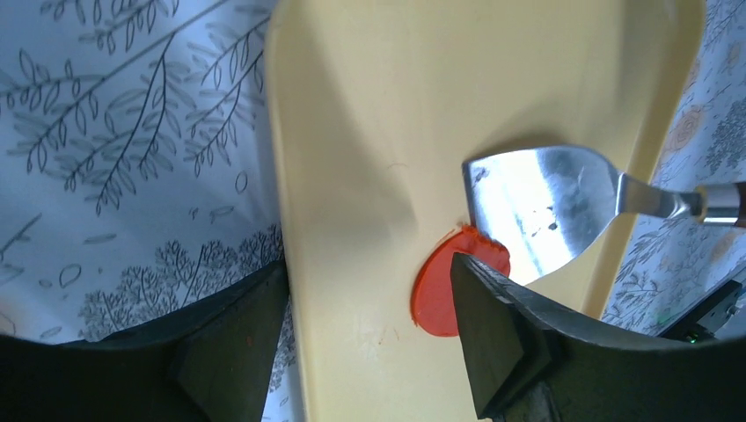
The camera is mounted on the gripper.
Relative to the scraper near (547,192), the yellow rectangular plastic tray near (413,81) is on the left in the image.
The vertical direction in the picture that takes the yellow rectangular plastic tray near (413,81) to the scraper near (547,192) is down.
